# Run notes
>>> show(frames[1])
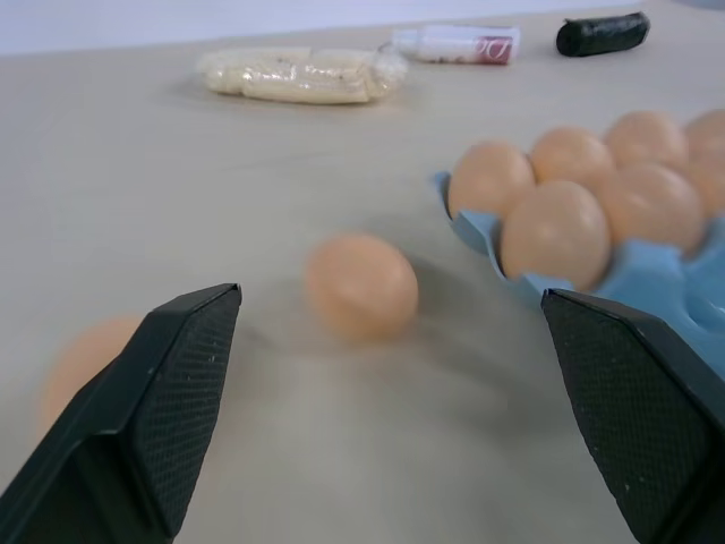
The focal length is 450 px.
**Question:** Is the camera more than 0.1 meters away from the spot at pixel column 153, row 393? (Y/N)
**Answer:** N

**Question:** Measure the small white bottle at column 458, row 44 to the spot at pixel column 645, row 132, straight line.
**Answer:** approx. 0.338 meters

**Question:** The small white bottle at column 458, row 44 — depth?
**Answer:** approx. 0.494 meters

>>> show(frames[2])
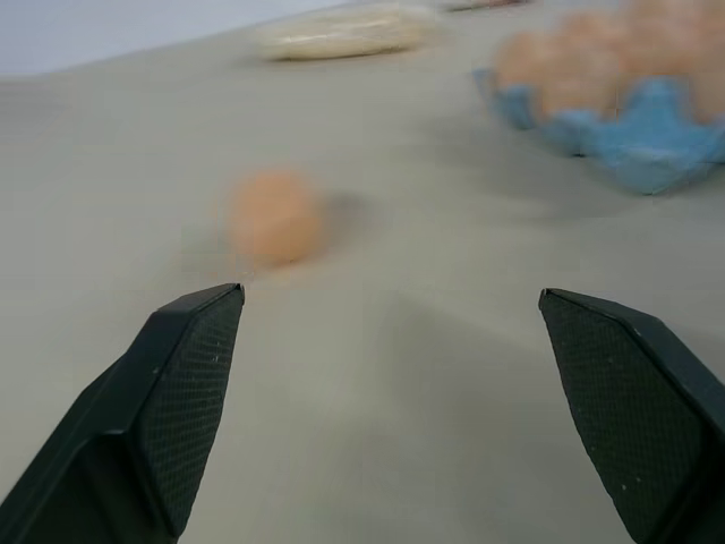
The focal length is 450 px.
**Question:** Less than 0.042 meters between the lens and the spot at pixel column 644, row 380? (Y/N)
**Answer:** N

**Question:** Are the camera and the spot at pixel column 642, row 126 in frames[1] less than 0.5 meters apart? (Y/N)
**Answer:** Y

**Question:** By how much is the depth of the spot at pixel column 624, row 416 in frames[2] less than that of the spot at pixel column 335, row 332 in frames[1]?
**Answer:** 0.106 meters

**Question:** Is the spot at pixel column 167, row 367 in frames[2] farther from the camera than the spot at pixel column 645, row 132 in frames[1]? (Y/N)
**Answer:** N

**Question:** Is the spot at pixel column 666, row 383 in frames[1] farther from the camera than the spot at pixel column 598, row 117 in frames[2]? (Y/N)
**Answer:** N

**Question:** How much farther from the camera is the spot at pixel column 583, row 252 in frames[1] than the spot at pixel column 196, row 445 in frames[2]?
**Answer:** 0.087 meters

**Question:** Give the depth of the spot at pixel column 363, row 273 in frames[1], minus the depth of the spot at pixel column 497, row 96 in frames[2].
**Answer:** -0.096 meters

